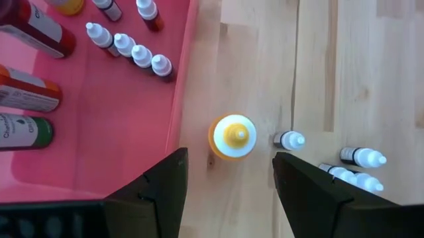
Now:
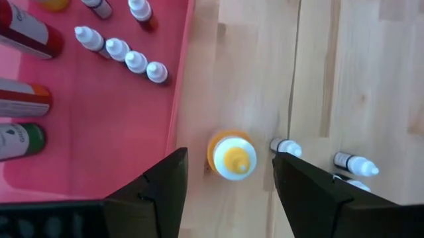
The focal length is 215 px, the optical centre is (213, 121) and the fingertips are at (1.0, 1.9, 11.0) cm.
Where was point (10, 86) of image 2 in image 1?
[24, 78]
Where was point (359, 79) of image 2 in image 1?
[361, 75]
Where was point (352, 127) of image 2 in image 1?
[356, 121]
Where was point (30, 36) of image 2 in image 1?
[46, 33]
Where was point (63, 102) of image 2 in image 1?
[72, 98]
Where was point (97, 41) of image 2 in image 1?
[106, 37]
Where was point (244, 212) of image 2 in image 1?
[248, 210]
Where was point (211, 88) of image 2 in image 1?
[213, 84]
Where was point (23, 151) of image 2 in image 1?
[31, 142]
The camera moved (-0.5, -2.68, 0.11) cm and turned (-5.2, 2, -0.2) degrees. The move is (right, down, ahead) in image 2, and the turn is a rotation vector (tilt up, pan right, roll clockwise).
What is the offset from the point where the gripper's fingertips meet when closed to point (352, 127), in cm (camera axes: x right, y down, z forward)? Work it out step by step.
Same point in image 1: (356, 121)
Lens distortion: small
Without the rotation = (356, 121) rotated by (5.2, -2, 0.2) degrees = (346, 102)
Parallax in y = 102 - 127 = -25 px
Pixels from centre = 102 - 121 = -19 px
Depth = (focal length * move down - pixels from centre * move ahead) / parallax = (215 * (-2.68) - (-19) * 0.11) / (-25) = (-576.2 - (-2.09)) / (-25) = -574.11 / (-25) = 23.0 cm
Right of the camera = (x - centre x) * depth / focal length = (352 - 213) * 23.0 / 215 = 14.9 cm
Down from the camera = (y - centre y) * depth / focal length = (127 - 121) * 23.0 / 215 = 0.6 cm
Offset = (right, down, depth) - fingertips = (14.9, 0.6, 23.0) - (1.0, 1.9, 11.0) = (13.9, -1.3, 12.0) cm
If I closed now, would that point be between the fingertips? no
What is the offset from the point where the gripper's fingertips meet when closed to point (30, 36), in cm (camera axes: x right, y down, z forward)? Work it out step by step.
Same point in image 1: (46, 33)
Lens distortion: small
Without the rotation = (46, 33) rotated by (5.2, -2, 0.2) degrees = (26, 6)
Parallax in y = 6 - 36 = -30 px
Pixels from centre = 6 - 121 = -115 px
Depth = (focal length * move down - pixels from centre * move ahead) / parallax = (215 * (-2.68) - (-115) * 0.11) / (-30) = (-576.2 - (-12.65)) / (-30) = -563.55 / (-30) = 18.8 cm
Right of the camera ~ -16.2 cm
Down from the camera ~ -7.5 cm
Offset = (right, down, depth) - fingertips = (-16.2, -7.5, 18.8) - (1.0, 1.9, 11.0) = (-17.2, -9.4, 7.8) cm
If I closed now, would that point be between the fingertips? no
